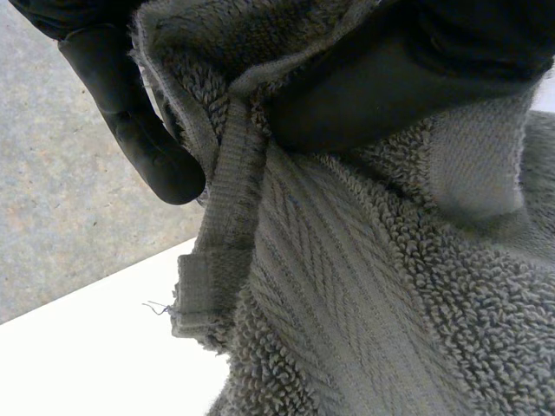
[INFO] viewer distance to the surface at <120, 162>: 62 centimetres
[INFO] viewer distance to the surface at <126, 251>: 64 centimetres
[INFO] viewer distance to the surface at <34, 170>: 56 centimetres
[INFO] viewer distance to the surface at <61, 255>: 59 centimetres
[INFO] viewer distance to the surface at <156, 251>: 67 centimetres
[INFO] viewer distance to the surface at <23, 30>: 53 centimetres
